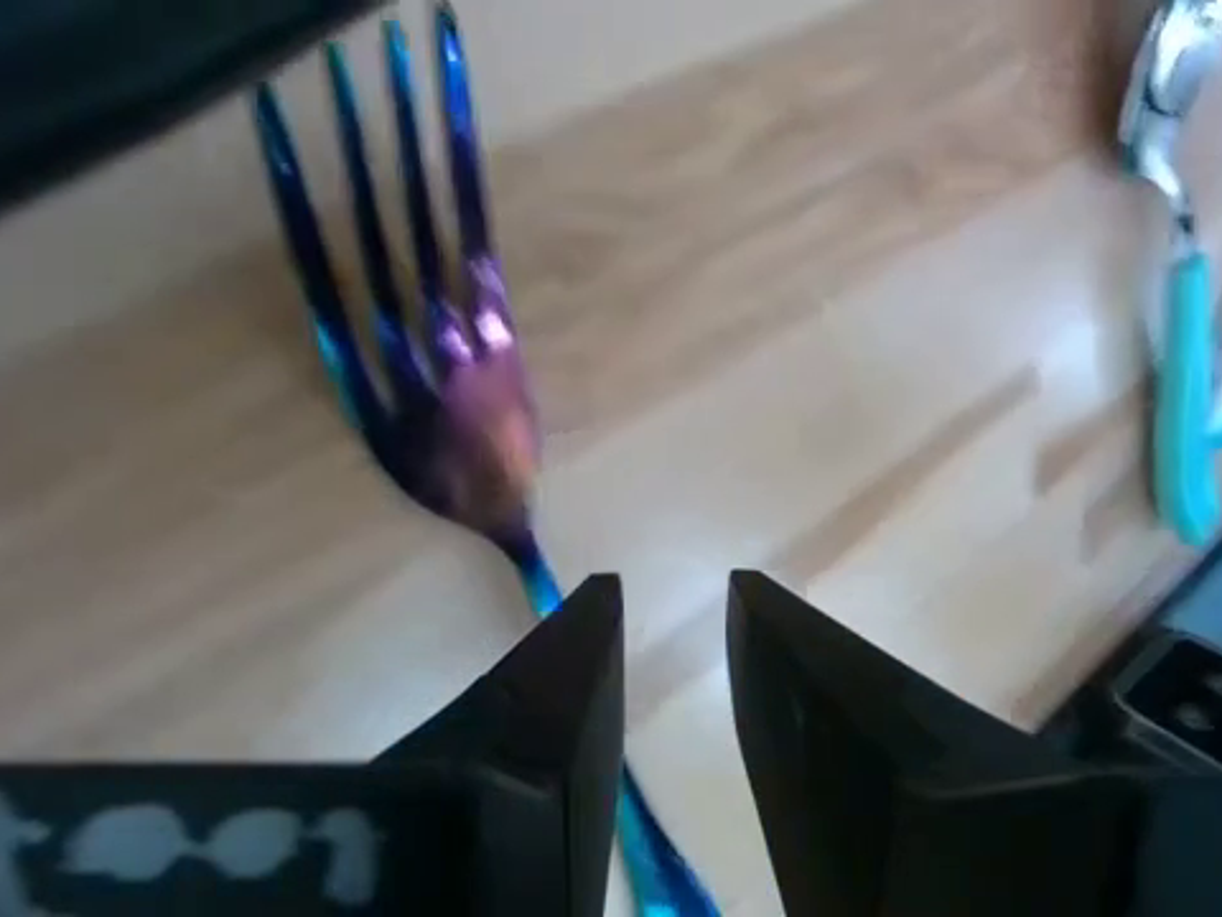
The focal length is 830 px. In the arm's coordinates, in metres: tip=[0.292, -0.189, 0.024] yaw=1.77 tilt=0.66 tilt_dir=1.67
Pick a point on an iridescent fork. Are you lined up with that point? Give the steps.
Iridescent fork: at (446, 429)
Going straight down, the gripper lands at: (551, 522)
Error right in the image: about -0.017 m
Error up in the image: about 0.020 m
Image right, in the arm's axes = (cos(yaw), sin(yaw)) = (cos(1.77), sin(1.77)) = (-0.198, 0.980)
Image up, in the arm's axes = (-sin(yaw), cos(yaw)) = (-0.980, -0.198)
Move = error right * image right + error up * image up = -0.017 * (-0.198, 0.980) + 0.020 * (-0.980, -0.198) = (-0.016, -0.021) m
Goal = tip + move = (0.292, -0.189) + (-0.016, -0.021) = (0.276, -0.210) m
Length of the move = sqrt((-0.016)^2 + (-0.021)^2) = 0.026 m
Lined up (within 0.02 m)? 0.026 >= 0.02, so no
